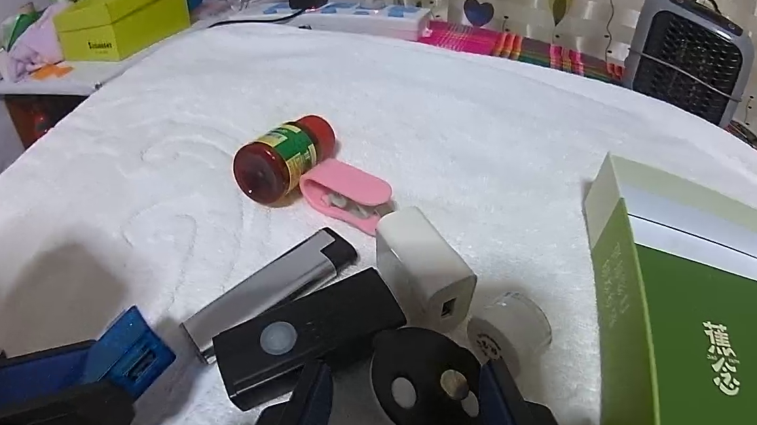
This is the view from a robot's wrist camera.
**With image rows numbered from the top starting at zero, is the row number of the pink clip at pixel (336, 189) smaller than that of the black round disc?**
yes

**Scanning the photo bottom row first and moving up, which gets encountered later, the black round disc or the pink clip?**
the pink clip

